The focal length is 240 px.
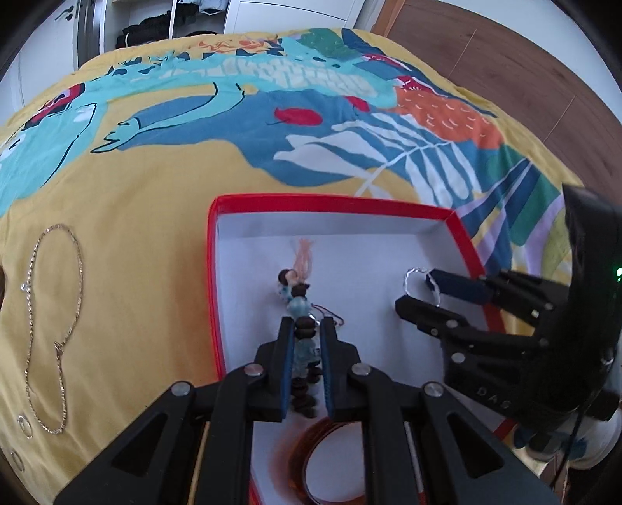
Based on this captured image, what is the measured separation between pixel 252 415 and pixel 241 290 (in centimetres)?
8.6

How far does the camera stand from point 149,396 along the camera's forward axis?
95 mm

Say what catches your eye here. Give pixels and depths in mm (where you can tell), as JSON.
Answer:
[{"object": "silver chain", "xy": [51, 330]}, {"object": "red-rimmed box", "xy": [212, 295], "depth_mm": 105}, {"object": "beaded bracelet", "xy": [299, 307]}, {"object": "bedspread", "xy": [156, 175], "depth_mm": 162}]

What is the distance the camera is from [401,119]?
0.351 m

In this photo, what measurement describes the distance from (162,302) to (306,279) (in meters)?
0.093

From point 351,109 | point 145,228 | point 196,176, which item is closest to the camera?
point 145,228

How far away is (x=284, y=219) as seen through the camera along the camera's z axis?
15.0cm

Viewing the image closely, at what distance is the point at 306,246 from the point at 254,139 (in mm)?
132

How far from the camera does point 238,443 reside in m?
0.044

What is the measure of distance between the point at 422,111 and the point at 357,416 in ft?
1.690

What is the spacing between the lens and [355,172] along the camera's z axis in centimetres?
22.2

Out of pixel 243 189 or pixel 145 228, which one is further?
pixel 243 189

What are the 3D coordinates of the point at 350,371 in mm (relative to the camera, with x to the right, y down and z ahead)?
(15, 38, 75)

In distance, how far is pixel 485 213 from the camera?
25.5cm

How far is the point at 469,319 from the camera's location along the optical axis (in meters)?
0.168

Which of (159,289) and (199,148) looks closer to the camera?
(159,289)

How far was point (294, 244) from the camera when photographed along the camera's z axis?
163mm

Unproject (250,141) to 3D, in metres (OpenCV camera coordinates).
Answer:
(-0.056, -0.118, 0.207)
